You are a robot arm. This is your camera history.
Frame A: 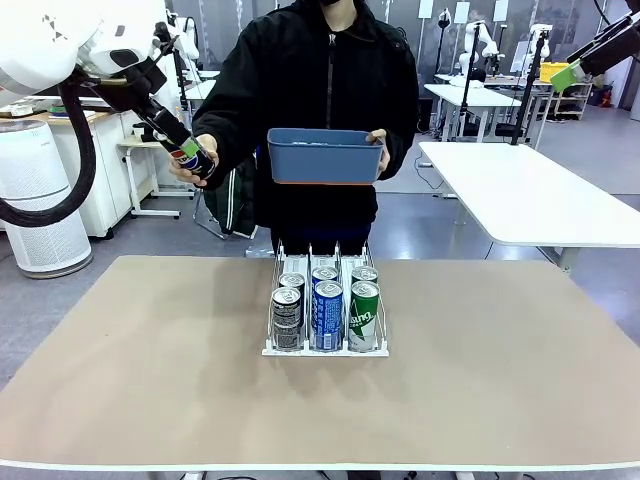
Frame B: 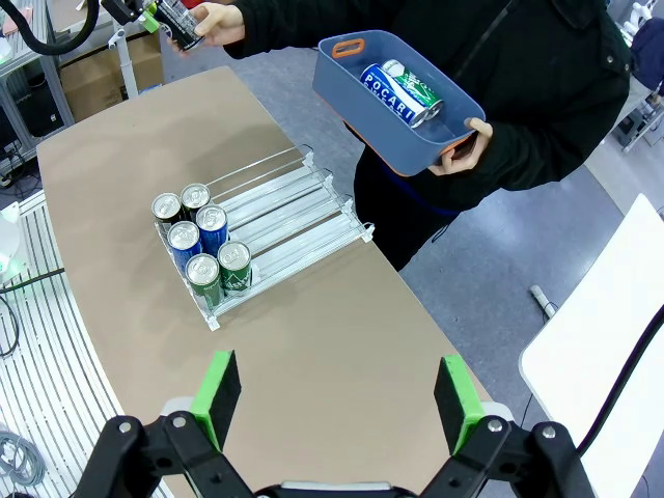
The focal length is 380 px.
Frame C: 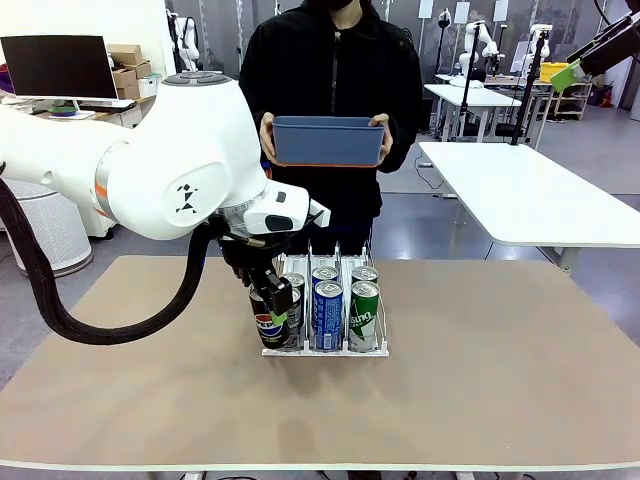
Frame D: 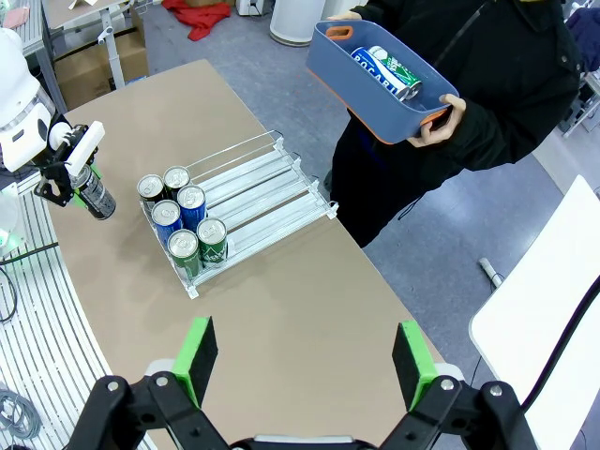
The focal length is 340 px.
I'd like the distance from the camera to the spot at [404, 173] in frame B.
About 59.9 cm.

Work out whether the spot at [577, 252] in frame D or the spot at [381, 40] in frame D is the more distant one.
The spot at [577, 252] in frame D.

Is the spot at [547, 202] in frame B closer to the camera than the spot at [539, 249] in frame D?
No.

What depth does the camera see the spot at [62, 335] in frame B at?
About 68.7 cm.

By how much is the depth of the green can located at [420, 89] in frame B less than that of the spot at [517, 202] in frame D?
164.4 cm.

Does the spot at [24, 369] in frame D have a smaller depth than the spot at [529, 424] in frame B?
Yes.

